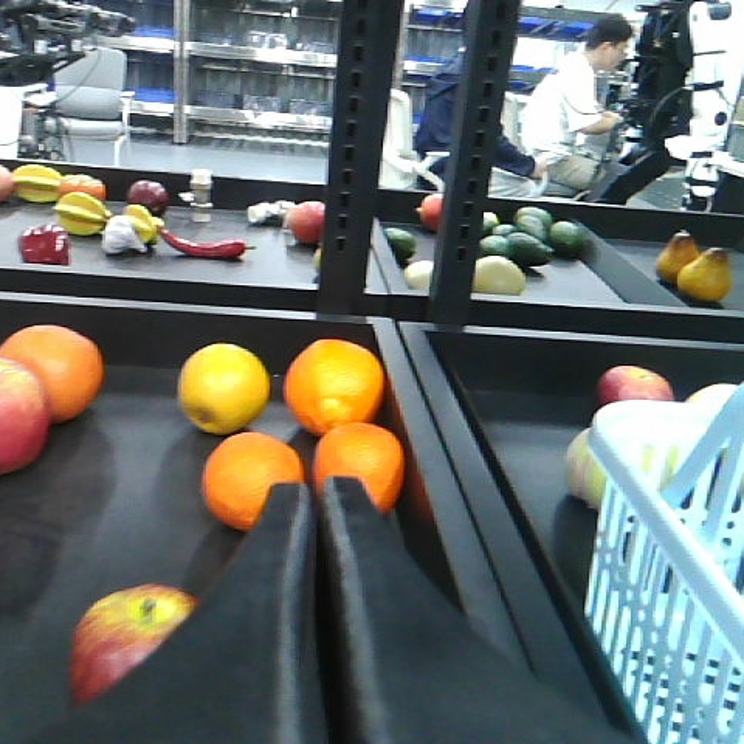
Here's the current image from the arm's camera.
side-to-side offset of the dark red apple from fingertips 8.5 cm left
Would the jaws have to travel up or down in the wrist-cam image to be aimed directly at the dark red apple? down
Teleop check — nudging the hand 10 cm forward, would it still be short of the dark red apple? Yes or no? yes
